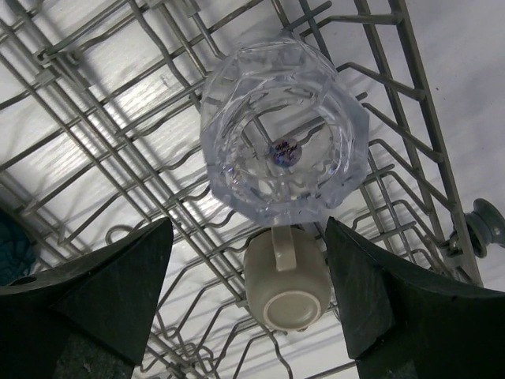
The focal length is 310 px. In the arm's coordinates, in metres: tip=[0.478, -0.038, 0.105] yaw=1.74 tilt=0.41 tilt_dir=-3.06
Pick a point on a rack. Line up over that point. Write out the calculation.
Rack: pixel (213, 234)
Going straight down, the gripper lands at: (248, 160)
Error right in the image ~ -0.031 m
Error up in the image ~ -0.066 m
Image right, in the arm's axes = (cos(yaw), sin(yaw)) = (cos(1.74), sin(1.74)) = (-0.168, 0.986)
Image up, in the arm's axes = (-sin(yaw), cos(yaw)) = (-0.986, -0.168)
Move = error right * image right + error up * image up = -0.031 * (-0.168, 0.986) + (-0.066) * (-0.986, -0.168) = (0.070, -0.019) m
New position = tip + move = (0.478, -0.038) + (0.070, -0.019) = (0.548, -0.057) m
Distance to move = sqrt(0.070**2 + (-0.019)**2) = 0.073 m
Lined up before moving (within 0.02 m)? 0.073 >= 0.02, so no
